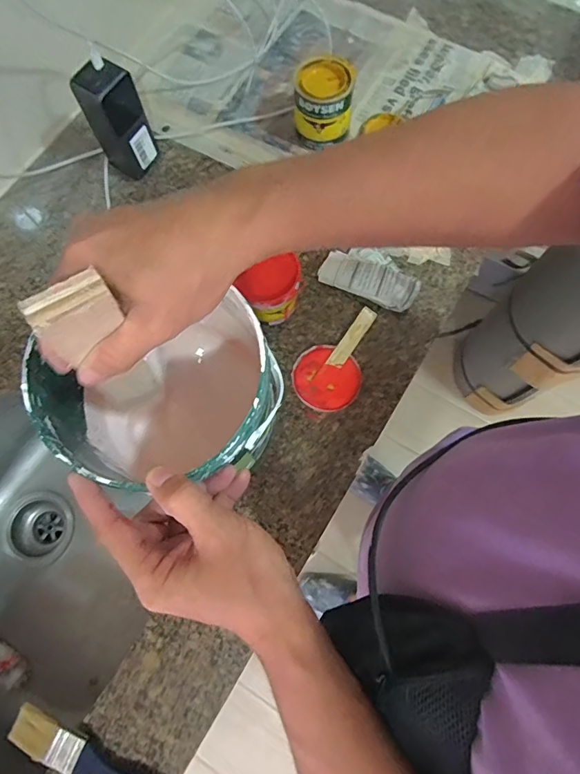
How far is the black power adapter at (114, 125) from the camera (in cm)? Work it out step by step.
Edges: (89, 60), (147, 172)
Actual span ≈ 15.5 cm
Apparent span = sqrt((147 - 89)^2 + (172 - 60)^2) = 126 px
Focal length ≈ 450 px
Distance = focal length * actual span / apparent span = 450 * 15.5 / 126 = 55.4 cm
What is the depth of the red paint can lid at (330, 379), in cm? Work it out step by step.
Edges: (290, 378), (362, 378)
Actual span ≈ 8.3 cm
Apparent span = 362 - 290 = 72 px
Distance = focal length * actual span / apparent span = 450 * 8.3 / 72 = 51.9 cm
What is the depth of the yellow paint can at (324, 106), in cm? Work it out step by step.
Edges: (328, 55), (317, 146)
Actual span ≈ 11.4 cm
Apparent span = sqrt((328 - 317)^2 + (146 - 55)^2) = 92 px
Distance = focal length * actual span / apparent span = 450 * 11.4 / 92 = 55.8 cm
